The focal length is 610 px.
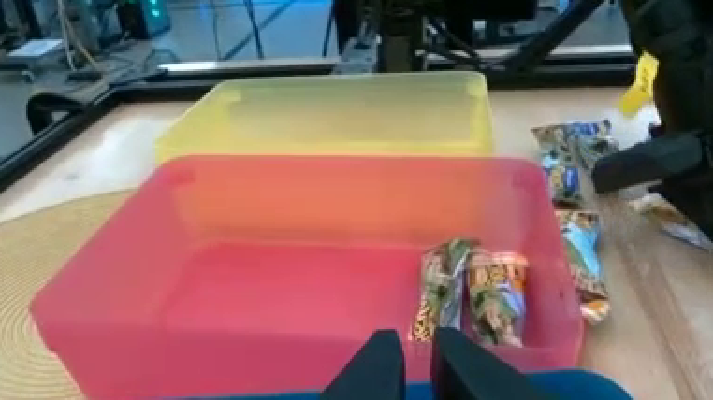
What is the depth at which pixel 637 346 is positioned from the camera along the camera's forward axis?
323 millimetres

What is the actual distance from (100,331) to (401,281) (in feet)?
0.635

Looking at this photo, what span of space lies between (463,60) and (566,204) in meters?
0.320

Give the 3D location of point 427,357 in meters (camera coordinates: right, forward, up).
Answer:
(0.028, 0.234, -0.062)

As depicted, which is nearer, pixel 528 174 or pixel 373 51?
pixel 528 174

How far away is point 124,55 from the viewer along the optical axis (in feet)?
13.229

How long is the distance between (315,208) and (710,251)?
0.867 ft

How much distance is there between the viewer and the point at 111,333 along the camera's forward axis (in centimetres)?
25.8

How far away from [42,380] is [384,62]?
516mm

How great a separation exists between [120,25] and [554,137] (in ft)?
14.177

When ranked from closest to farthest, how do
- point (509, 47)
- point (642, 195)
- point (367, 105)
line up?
point (642, 195)
point (367, 105)
point (509, 47)

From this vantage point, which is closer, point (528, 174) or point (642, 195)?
point (528, 174)

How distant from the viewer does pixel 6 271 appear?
43.9 cm

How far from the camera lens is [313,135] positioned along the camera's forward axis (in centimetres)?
56.8

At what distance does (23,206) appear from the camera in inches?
21.04

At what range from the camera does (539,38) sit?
27.12 inches

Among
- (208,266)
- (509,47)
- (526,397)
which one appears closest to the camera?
(526,397)

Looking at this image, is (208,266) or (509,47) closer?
(208,266)

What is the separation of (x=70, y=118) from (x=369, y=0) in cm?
36.7

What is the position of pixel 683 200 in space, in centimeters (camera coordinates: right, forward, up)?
(20.9, 38.7, -0.1)

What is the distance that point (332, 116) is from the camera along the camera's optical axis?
0.578 meters

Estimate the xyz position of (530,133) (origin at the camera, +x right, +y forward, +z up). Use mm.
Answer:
(168, 593, 64)

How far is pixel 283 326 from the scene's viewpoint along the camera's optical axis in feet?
1.172
